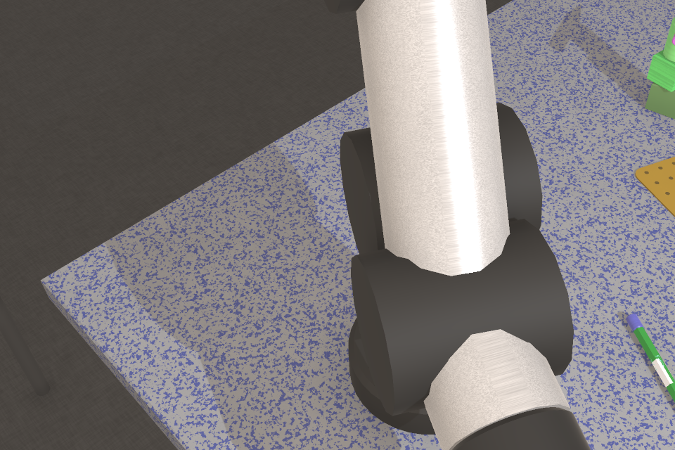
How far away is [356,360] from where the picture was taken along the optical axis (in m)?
0.579

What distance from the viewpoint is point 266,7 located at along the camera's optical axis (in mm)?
2548

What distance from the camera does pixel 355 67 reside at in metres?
2.300

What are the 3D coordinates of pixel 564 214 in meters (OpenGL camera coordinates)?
(0.201, 0.009, -0.717)

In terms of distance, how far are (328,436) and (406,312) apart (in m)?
0.215

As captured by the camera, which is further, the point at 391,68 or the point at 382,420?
the point at 382,420

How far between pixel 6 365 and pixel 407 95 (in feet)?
4.827

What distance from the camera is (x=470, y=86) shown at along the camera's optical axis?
39.8cm

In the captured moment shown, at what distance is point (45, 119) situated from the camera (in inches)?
86.66

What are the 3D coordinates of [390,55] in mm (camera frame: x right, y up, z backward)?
(26, 83, -398)

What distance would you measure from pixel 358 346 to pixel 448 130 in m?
0.237

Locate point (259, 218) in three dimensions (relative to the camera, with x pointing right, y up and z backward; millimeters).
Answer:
(-71, 6, -732)

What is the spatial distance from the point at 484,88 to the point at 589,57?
0.530m

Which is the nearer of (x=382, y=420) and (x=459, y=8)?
(x=459, y=8)

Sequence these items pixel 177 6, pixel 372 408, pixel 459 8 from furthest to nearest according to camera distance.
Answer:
pixel 177 6
pixel 372 408
pixel 459 8

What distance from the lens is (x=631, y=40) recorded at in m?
0.898

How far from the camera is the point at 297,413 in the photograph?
59.1 cm

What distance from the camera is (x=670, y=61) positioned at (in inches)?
30.19

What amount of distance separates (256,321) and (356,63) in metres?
1.752

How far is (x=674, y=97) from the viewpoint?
78.5 centimetres

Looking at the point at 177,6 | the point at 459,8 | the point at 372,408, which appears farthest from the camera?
the point at 177,6

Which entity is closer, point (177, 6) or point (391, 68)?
point (391, 68)
